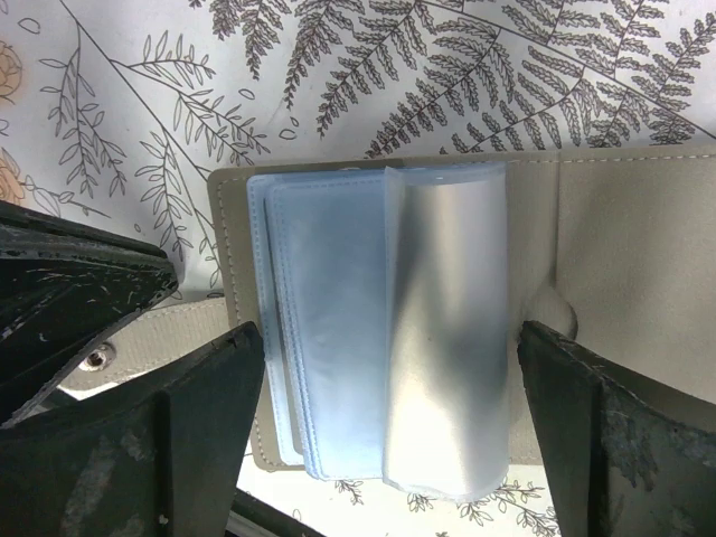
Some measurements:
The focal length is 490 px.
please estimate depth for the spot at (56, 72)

15.8 cm

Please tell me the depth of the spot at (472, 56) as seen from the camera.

13.2 cm

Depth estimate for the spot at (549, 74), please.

12.9 cm

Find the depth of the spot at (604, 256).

13.1 cm

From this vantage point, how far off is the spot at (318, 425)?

15.0 cm

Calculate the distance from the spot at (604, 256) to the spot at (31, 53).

18.4 cm

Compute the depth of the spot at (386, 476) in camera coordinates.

14.3 cm

